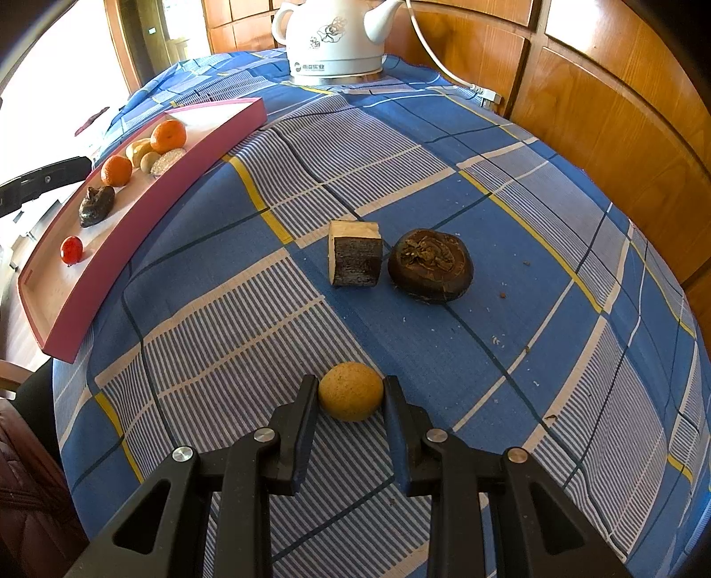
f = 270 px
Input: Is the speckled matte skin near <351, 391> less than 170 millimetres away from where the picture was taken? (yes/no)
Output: yes
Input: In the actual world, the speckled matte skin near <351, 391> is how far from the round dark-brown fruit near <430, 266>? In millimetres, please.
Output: 71
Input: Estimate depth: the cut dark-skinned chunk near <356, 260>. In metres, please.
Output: 0.123
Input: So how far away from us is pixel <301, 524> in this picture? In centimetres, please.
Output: 9.2
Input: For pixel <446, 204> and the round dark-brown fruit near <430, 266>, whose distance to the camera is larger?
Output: pixel <446, 204>
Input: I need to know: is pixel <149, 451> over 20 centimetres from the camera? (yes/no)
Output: no
